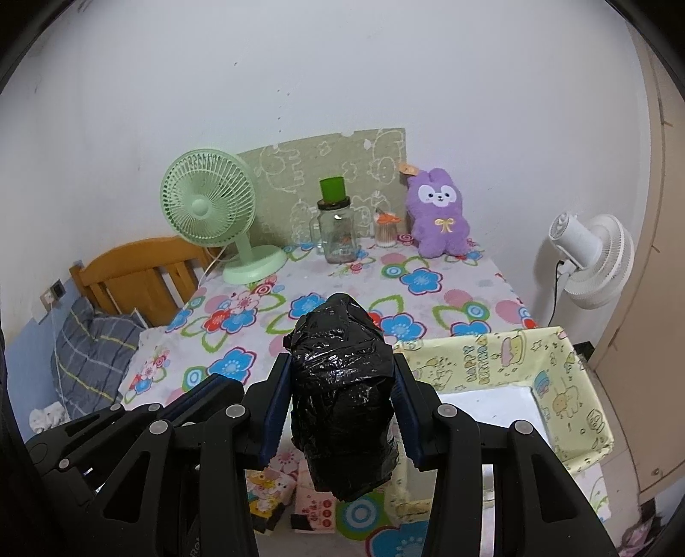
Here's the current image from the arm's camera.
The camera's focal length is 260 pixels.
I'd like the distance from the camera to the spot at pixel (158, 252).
28.4 in or so.
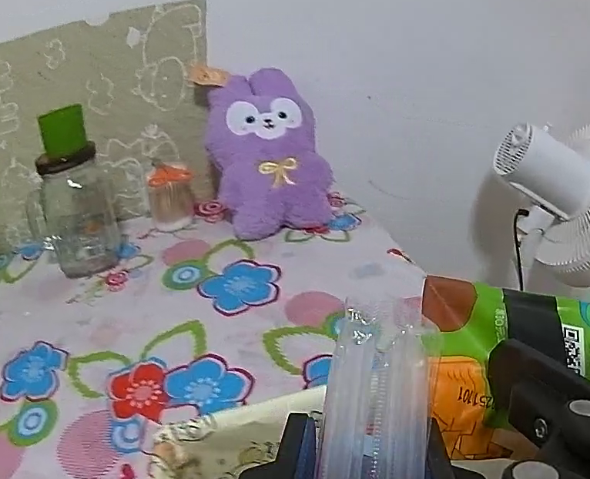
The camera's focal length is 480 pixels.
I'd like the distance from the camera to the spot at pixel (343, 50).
25.1 in or so.
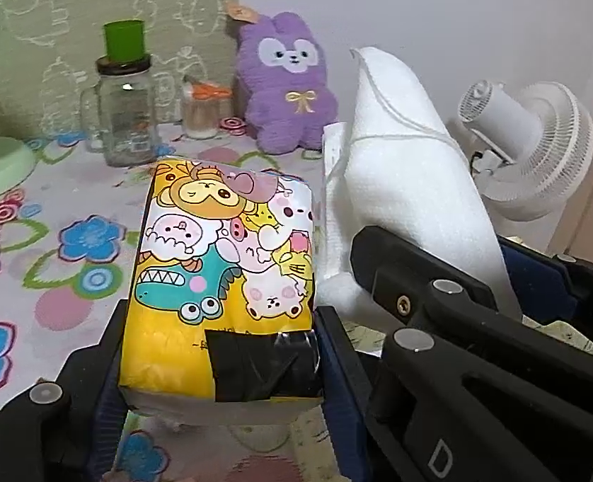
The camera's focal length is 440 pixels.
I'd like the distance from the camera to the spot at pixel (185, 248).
4.4 in or so.
